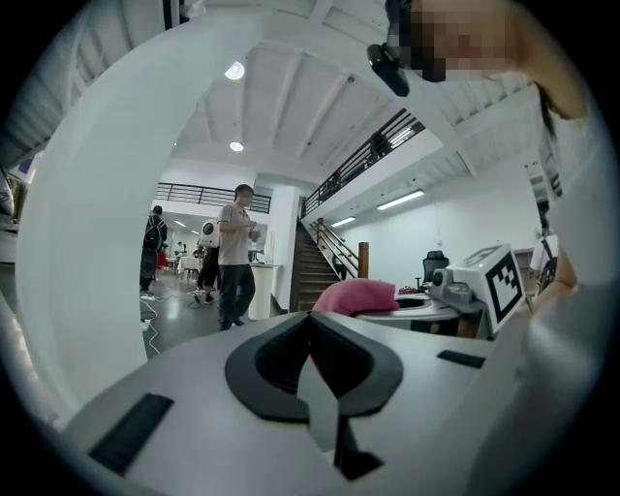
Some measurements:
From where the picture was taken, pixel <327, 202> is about 4.394 meters away.
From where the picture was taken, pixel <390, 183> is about 2.566 meters away.
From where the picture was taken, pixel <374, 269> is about 3.992 meters away.
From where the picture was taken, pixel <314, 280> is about 2.948 meters away.
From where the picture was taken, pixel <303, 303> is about 2.273 meters away.
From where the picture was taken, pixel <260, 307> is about 1.720 meters away.
